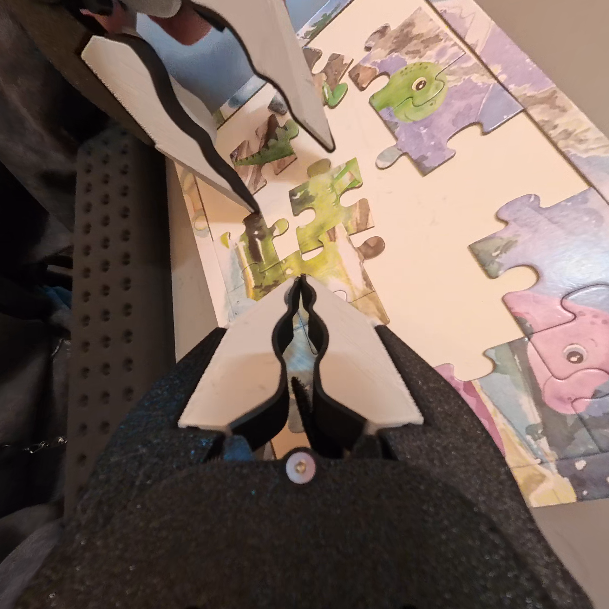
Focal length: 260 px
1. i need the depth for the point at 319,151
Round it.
Around 16 centimetres.
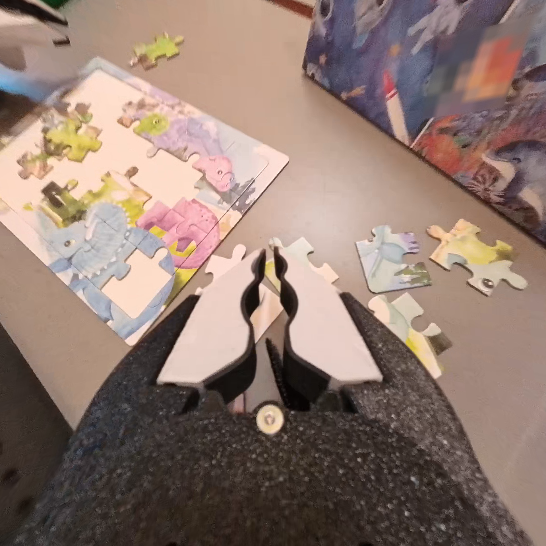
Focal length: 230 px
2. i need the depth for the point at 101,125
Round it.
Around 26 centimetres.
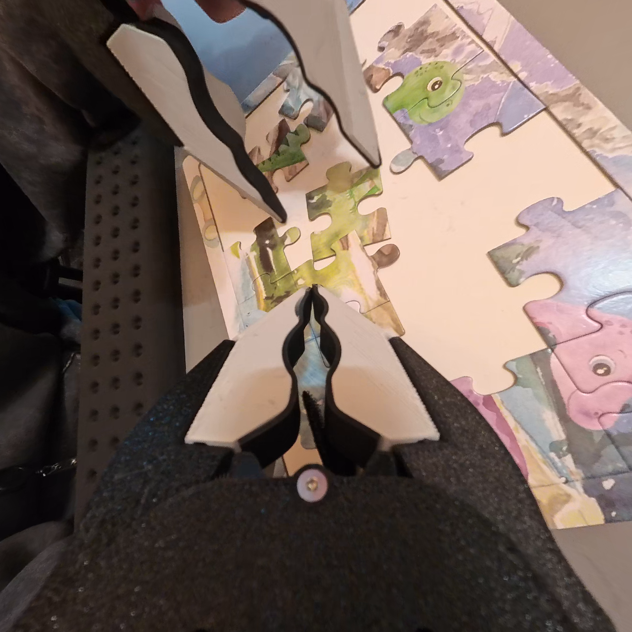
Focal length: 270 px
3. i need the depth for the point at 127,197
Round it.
Around 23 centimetres.
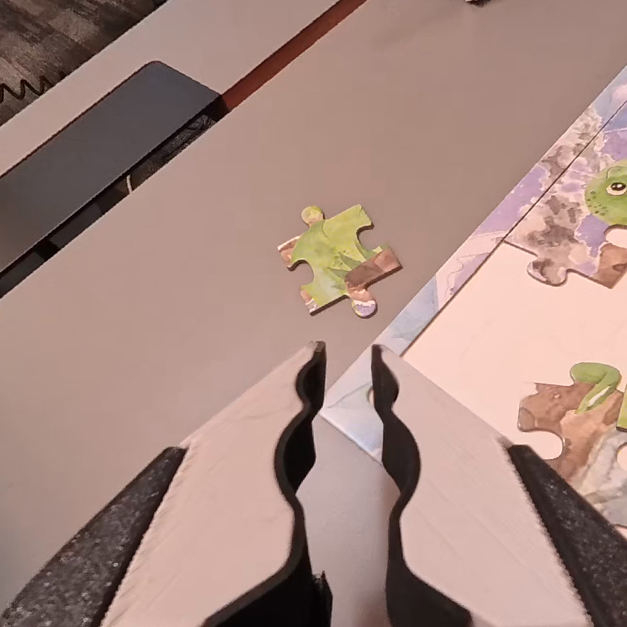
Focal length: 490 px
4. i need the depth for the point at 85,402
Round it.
Around 23 centimetres.
